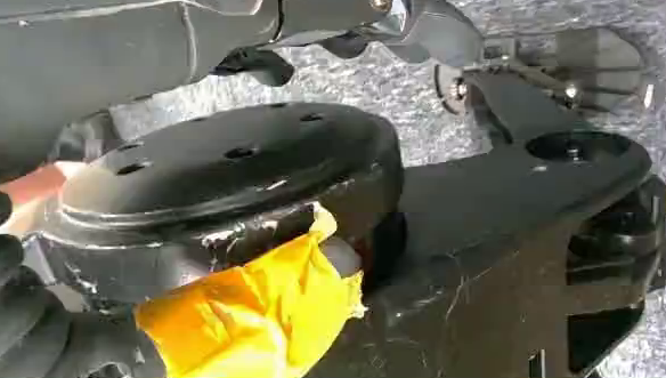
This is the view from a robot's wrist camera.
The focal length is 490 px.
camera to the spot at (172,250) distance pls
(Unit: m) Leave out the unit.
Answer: 0.108
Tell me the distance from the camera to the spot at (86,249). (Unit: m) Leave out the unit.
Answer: 0.114
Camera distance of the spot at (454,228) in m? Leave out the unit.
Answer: 0.157
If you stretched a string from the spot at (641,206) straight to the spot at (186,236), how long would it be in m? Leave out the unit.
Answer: 0.174
